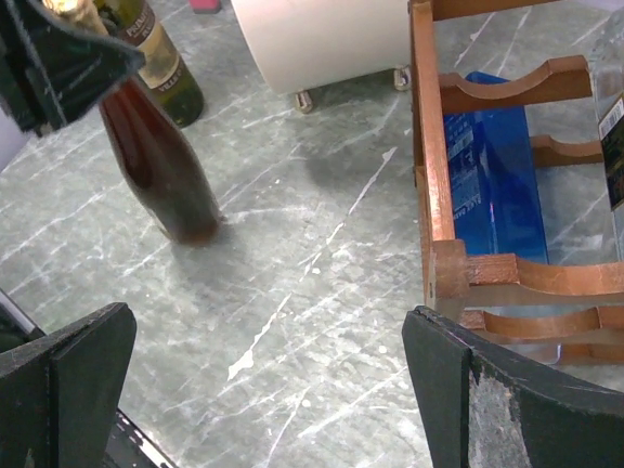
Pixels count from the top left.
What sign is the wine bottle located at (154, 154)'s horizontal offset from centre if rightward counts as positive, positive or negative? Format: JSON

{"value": "negative"}

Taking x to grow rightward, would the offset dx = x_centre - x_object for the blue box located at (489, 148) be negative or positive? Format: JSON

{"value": "negative"}

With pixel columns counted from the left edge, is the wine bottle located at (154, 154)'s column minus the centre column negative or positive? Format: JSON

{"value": "negative"}

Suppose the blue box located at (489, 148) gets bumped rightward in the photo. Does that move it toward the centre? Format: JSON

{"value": "no"}

